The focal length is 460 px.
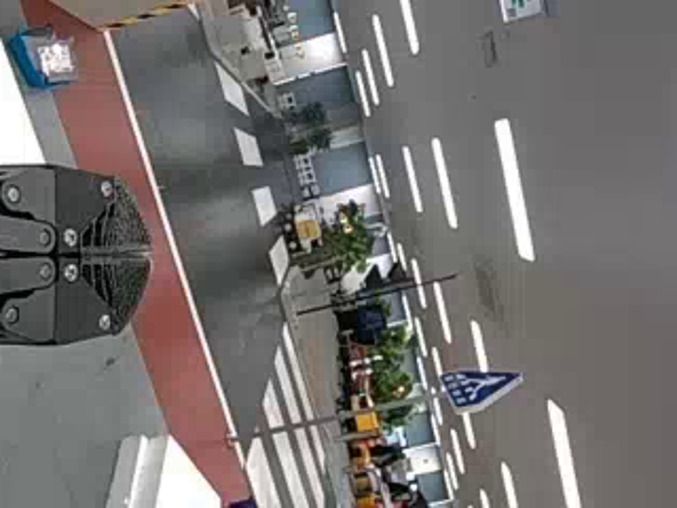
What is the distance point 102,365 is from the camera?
1899mm

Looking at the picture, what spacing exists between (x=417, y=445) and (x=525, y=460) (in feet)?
26.45

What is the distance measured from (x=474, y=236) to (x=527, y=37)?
2.94 metres

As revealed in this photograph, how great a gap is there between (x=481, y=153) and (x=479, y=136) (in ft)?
0.57

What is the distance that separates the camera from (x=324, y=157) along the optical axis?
12.86 metres

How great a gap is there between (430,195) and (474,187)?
2463 mm

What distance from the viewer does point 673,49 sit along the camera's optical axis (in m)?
2.09

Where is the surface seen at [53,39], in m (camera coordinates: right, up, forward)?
(-1.221, 0.924, 1.868)

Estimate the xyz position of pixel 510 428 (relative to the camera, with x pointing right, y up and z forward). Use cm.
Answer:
(238.8, -243.2, 656.4)

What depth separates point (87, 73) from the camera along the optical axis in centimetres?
247.2

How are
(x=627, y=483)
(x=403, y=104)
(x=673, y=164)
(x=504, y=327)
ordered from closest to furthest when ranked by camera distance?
1. (x=673, y=164)
2. (x=627, y=483)
3. (x=504, y=327)
4. (x=403, y=104)

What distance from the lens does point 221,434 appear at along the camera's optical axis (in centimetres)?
315.4

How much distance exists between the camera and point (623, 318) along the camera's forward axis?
10.062ft

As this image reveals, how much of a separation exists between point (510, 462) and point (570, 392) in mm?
3486

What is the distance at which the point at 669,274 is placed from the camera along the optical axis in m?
2.51

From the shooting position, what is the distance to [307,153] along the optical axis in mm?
12869

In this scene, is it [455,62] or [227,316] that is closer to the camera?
[227,316]

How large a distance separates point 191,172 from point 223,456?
7.782 feet

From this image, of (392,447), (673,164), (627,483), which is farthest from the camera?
(392,447)

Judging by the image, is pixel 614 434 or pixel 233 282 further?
pixel 233 282

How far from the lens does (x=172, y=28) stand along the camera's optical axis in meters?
4.59

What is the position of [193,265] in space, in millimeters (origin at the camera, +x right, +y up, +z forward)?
(-1116, -89, 3459)

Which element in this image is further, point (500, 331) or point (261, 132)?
point (261, 132)
